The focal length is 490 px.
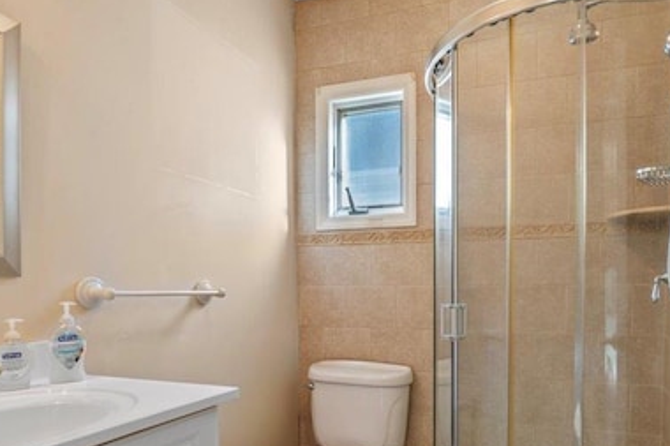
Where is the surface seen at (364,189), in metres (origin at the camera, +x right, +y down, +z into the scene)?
(0.16, -0.16, 2.47)

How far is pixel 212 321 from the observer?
193 cm

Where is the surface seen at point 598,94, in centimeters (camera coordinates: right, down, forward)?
(92, -44, 166)

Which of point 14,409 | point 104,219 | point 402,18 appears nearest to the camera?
point 14,409

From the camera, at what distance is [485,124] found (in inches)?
73.4

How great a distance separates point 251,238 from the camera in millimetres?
2189

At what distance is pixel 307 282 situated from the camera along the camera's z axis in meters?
2.46

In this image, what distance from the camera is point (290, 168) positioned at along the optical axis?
2506mm

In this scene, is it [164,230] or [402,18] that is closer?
[164,230]

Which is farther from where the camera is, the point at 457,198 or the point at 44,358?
the point at 457,198

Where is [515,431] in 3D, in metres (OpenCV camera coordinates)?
(0.70, 0.80, 1.73)

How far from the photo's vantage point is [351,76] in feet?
8.09

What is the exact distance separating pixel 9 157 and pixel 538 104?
5.37 ft

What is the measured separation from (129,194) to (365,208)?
3.70 feet

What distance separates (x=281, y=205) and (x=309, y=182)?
206 mm

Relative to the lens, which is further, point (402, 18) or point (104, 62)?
point (402, 18)

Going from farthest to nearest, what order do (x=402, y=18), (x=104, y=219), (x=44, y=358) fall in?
(x=402, y=18)
(x=104, y=219)
(x=44, y=358)

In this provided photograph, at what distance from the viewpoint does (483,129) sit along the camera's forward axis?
6.13ft

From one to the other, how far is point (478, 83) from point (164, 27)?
1.14 metres

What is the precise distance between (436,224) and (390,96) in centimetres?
76

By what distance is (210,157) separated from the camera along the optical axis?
2014 mm

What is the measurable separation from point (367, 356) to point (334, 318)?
0.85ft

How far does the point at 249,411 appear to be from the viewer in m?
2.06
